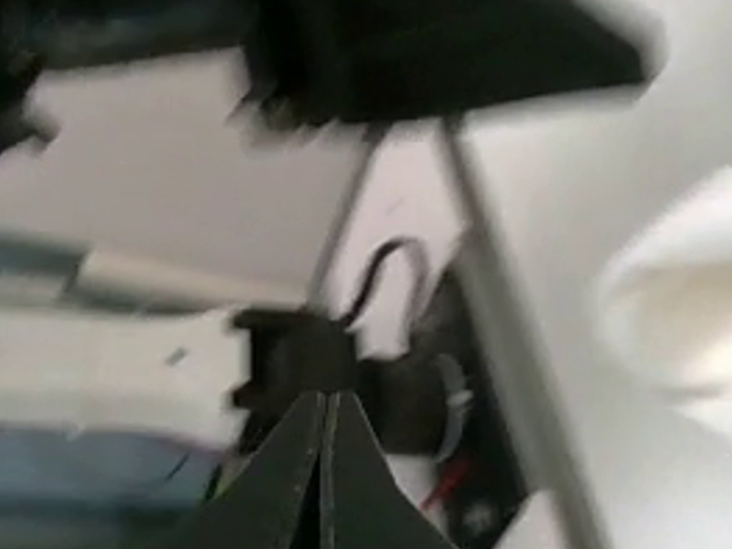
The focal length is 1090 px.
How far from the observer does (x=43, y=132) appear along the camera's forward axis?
1.234 feet

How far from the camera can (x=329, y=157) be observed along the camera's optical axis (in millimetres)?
947

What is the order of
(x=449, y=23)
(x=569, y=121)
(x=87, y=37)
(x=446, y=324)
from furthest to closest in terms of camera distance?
(x=446, y=324) > (x=569, y=121) > (x=87, y=37) > (x=449, y=23)

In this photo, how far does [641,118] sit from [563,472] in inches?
7.07

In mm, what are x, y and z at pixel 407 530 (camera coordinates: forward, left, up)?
(96, -4, -23)

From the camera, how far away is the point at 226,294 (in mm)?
1008

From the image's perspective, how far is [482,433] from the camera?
2.058ft

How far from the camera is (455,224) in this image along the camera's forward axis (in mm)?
718

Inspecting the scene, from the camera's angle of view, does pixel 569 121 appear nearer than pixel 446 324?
Yes

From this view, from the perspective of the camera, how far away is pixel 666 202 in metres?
0.490

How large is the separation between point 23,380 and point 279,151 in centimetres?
41.8

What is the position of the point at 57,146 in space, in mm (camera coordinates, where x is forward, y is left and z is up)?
(903, 255, 106)

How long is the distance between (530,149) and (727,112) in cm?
18.7

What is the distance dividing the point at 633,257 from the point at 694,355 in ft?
0.130

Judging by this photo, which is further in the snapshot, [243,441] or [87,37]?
[243,441]

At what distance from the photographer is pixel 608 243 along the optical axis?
534mm

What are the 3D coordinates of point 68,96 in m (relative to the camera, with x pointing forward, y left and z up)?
(0.873, 0.237, 0.142)

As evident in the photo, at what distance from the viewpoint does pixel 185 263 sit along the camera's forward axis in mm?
1003

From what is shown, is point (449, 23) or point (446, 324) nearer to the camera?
point (449, 23)

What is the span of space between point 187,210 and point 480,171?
1.152 ft

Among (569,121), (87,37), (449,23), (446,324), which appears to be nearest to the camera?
(449,23)

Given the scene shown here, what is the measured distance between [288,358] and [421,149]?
9.97 inches

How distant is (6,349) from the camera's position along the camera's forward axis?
1.863 ft
